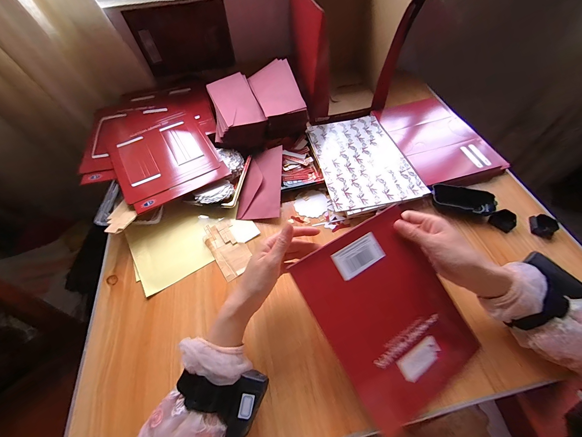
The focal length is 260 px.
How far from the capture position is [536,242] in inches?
18.18

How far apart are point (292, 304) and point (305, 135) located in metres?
0.395

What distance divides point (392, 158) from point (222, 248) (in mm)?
409

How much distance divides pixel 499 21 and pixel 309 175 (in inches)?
39.41

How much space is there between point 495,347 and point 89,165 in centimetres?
81.4

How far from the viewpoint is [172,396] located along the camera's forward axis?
289 mm

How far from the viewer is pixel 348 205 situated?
1.627 ft

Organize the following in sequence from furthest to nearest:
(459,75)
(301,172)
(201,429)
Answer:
(459,75)
(301,172)
(201,429)

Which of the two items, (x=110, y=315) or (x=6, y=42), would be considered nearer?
(x=110, y=315)

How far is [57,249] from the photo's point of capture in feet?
3.794

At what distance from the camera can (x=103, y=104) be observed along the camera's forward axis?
2.241 ft

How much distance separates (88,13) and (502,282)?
91.6 cm

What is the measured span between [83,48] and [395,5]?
28.37 inches

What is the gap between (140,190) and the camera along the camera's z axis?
511 millimetres

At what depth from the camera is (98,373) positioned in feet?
1.225

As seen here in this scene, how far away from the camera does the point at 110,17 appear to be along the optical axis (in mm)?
579

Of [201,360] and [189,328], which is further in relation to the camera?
[189,328]

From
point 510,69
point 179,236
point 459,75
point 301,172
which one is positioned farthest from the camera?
point 459,75

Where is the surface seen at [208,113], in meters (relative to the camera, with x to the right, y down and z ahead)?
(-0.206, -0.262, 0.638)

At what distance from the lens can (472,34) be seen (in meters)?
1.026

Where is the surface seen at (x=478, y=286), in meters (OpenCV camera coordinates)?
(0.251, 0.091, 0.343)

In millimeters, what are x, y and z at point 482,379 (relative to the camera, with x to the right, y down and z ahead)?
(266, 224, 356)
